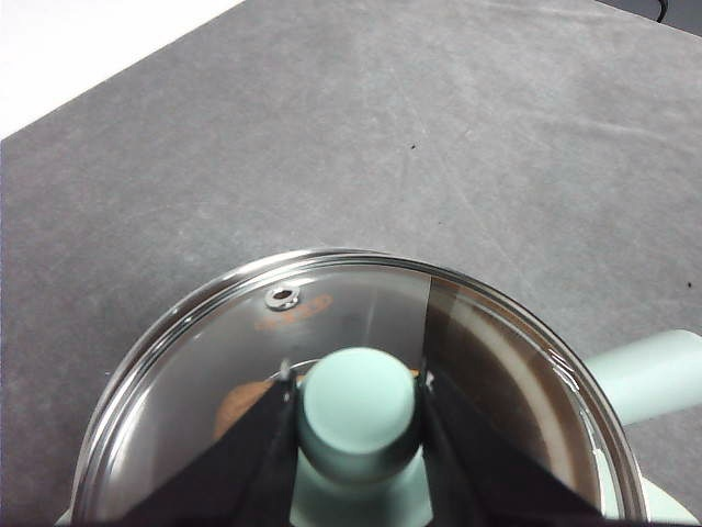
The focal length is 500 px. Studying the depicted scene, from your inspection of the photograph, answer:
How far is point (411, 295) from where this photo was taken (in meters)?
0.18

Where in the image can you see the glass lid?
(330, 318)

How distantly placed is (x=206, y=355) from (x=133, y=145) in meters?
0.32

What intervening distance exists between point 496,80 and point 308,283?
1.348 feet

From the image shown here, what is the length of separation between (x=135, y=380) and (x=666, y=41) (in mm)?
657

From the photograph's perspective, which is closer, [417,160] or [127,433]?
[127,433]

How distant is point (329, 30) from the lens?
54.8 cm

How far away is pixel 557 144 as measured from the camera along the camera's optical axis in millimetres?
456

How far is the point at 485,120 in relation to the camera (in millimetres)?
471

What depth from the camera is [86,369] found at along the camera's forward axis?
310 mm

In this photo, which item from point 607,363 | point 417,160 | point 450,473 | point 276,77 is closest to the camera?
point 450,473

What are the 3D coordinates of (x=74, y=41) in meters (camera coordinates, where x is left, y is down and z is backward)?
(0.250, -0.195, -0.438)

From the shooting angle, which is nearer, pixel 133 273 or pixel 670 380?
pixel 670 380

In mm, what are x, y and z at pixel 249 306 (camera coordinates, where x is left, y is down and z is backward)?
(39, 15, -177)

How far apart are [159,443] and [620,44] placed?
0.61 metres

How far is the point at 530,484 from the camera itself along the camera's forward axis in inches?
2.90

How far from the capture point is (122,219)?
0.38 m

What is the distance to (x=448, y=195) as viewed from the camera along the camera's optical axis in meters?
0.41
